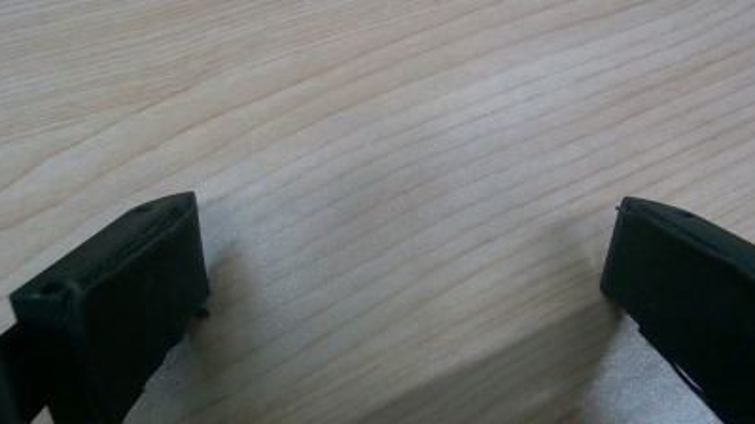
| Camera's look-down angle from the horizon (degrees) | 70 |
